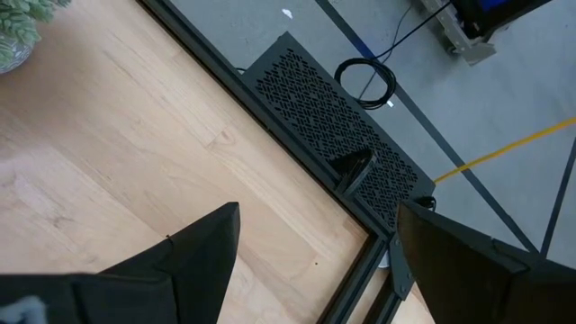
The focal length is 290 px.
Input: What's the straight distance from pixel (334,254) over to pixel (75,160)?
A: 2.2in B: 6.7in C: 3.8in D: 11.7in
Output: D
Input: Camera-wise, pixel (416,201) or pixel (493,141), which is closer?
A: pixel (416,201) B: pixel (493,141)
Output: A
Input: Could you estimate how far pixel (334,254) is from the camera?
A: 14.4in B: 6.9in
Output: A
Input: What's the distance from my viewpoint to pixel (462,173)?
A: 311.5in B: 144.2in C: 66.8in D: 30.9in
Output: C
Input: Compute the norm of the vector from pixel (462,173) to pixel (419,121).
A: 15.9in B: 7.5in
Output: A
